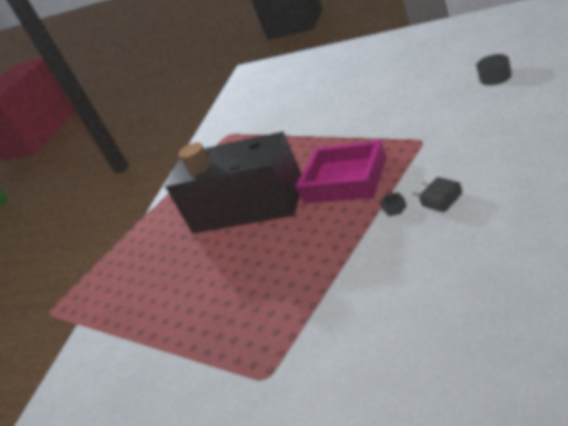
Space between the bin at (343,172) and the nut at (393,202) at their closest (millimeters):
24
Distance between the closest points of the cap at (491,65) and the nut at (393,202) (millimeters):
252
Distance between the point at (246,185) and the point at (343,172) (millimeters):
127
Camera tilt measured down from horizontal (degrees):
34
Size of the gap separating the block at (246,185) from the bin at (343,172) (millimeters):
8
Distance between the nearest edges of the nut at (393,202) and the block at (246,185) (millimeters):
114
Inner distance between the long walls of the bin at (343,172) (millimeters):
68
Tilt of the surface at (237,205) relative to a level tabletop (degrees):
90
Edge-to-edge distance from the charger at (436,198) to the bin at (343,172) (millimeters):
53
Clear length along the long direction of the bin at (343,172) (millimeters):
79
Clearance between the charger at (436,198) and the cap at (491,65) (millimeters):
222
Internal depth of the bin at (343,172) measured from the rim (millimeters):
21
